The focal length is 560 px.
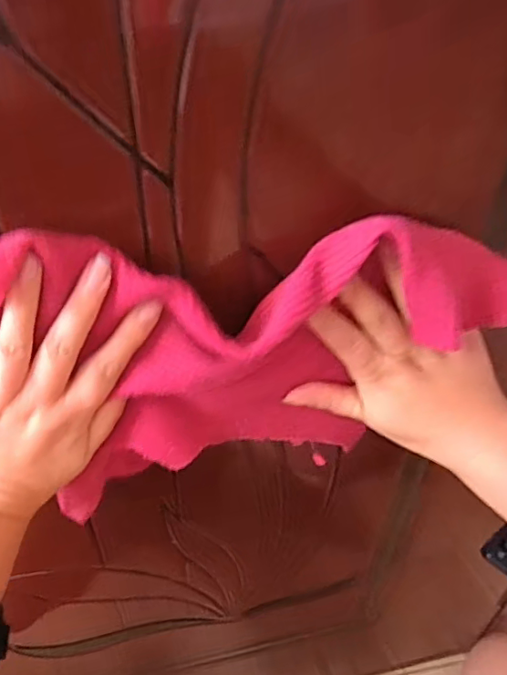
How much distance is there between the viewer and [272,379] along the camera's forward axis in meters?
0.37

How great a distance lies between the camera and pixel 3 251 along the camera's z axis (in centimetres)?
24.3

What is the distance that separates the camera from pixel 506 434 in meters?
0.36

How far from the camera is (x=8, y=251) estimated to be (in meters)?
0.24

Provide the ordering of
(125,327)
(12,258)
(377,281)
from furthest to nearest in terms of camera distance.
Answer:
(377,281) → (125,327) → (12,258)

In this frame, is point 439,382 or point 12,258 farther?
point 439,382

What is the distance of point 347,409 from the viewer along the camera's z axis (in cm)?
38.3

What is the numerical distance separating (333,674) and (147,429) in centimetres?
69.2

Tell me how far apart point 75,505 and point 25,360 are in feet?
0.43

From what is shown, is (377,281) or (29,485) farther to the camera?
(377,281)

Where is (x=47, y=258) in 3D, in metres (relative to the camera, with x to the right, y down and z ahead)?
(-0.098, -0.037, 0.261)

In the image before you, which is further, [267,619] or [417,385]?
[267,619]

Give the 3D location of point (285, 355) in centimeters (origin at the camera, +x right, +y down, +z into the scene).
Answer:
(1.8, 1.4, 37.3)

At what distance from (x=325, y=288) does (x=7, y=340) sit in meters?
0.17

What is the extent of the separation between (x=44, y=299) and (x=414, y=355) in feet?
0.74

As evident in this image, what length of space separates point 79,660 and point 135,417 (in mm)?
640

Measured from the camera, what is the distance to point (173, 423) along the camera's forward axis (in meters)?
0.34

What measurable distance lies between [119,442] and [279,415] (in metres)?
0.11

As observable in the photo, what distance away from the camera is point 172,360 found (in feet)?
1.00

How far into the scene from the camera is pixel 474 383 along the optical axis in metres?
0.37

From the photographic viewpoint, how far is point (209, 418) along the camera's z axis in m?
0.36

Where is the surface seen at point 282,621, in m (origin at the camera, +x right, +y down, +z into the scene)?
(0.046, 0.448, 0.846)

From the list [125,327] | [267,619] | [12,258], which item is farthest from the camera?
[267,619]
